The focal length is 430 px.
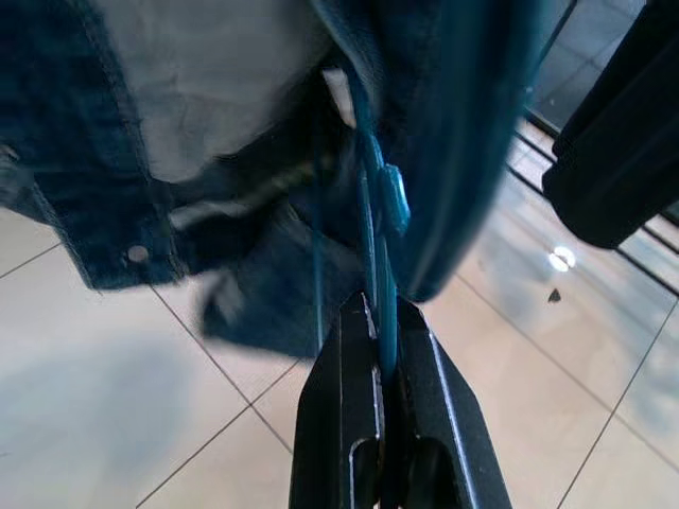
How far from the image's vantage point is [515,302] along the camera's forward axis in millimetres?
1007

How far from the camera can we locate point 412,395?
0.069m

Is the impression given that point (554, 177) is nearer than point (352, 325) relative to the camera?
No

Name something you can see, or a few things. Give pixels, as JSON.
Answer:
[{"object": "teal wire", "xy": [376, 255]}]

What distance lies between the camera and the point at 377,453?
0.063 metres

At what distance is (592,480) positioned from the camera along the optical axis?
0.864m

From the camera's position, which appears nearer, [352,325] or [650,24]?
[352,325]

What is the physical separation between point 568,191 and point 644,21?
310 mm

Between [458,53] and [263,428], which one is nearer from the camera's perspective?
[458,53]

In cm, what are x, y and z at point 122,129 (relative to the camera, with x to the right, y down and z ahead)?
(-8.4, -4.5, 16.7)

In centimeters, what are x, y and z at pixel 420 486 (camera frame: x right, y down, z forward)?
(1.3, 3.7, 6.6)

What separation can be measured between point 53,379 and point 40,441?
0.107 metres

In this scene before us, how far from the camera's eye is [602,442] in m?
0.902

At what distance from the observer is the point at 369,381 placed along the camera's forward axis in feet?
0.231

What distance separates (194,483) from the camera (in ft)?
2.504

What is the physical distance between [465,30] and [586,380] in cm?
108.1

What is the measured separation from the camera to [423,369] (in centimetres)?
7.2

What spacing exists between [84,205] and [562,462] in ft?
3.272
